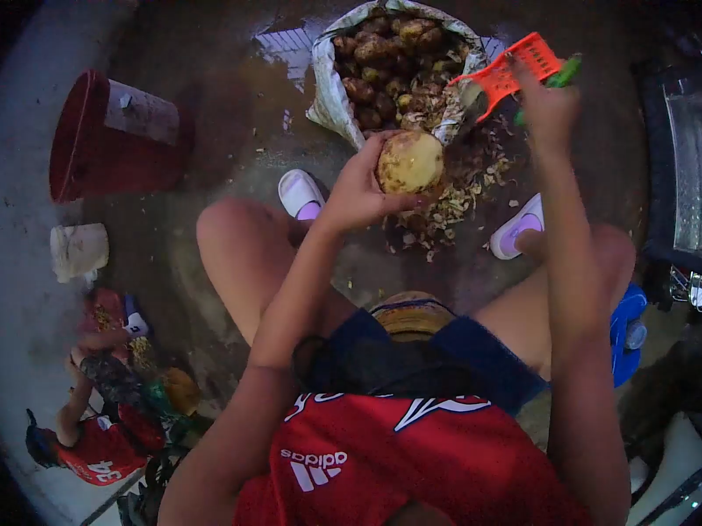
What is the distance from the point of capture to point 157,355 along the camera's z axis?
3.595ft

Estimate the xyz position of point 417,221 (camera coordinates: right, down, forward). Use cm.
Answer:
(18.4, -11.7, 73.8)

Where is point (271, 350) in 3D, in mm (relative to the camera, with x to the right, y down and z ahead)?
(-93, 102, 295)

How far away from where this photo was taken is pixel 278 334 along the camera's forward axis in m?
0.299

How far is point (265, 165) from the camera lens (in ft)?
2.618

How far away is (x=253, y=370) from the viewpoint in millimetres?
285

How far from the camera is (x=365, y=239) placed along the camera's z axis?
783 millimetres

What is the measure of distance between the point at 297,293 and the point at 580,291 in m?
0.311

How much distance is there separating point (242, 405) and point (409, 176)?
11.81 inches

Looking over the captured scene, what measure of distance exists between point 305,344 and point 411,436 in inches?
7.31

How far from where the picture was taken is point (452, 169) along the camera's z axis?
0.687m

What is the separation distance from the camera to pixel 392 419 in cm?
21.2

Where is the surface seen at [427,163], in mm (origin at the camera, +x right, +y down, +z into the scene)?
(80, -106, 267)

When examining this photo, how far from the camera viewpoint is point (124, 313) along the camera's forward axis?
1.014 meters

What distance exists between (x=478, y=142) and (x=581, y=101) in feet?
1.725

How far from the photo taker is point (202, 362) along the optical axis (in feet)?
3.537
